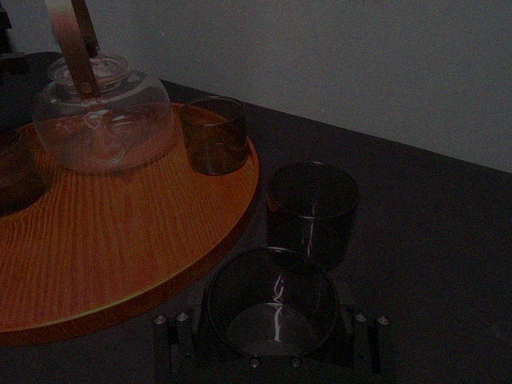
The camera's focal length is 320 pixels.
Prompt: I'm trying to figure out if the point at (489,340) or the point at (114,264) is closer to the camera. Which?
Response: The point at (489,340).

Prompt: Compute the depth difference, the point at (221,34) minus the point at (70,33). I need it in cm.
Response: 19.9 cm.

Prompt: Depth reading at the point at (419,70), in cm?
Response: 32.9 cm.

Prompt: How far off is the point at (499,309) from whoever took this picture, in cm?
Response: 20.6 cm.

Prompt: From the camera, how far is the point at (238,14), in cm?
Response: 41.6 cm.

